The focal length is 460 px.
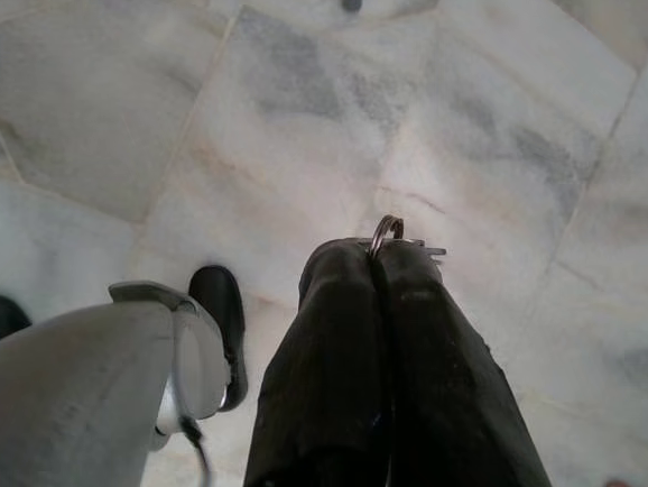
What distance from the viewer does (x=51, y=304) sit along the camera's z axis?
0.622 meters

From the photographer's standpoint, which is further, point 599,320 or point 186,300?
point 599,320

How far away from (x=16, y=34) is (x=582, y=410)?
0.962m

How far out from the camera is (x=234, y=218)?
24.72 inches

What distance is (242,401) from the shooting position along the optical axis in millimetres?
642

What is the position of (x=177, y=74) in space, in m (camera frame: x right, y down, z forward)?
(-0.199, -0.230, 0.617)

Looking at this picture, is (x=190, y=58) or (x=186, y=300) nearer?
(x=186, y=300)

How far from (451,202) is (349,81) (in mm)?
224

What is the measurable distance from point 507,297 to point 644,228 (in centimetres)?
23.6

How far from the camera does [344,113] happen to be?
63.0cm

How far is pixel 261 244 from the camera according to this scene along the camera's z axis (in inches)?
24.87

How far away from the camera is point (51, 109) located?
0.612m

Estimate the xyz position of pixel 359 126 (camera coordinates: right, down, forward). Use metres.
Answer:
(0.049, -0.165, 0.631)

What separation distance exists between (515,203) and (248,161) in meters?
0.388

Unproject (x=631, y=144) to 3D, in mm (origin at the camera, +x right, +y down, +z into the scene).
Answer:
(459, -148, 660)

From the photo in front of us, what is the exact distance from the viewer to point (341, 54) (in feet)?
2.051

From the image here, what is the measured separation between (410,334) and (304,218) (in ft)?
1.883

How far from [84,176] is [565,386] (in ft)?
2.468

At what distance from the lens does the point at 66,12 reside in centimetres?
60.9

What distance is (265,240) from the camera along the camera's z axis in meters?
0.631
